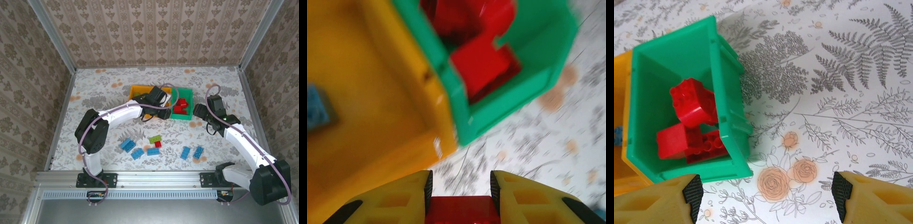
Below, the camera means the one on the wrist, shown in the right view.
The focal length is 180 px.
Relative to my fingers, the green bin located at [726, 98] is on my left.
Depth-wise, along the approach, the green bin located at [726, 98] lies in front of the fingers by 10.0 cm.
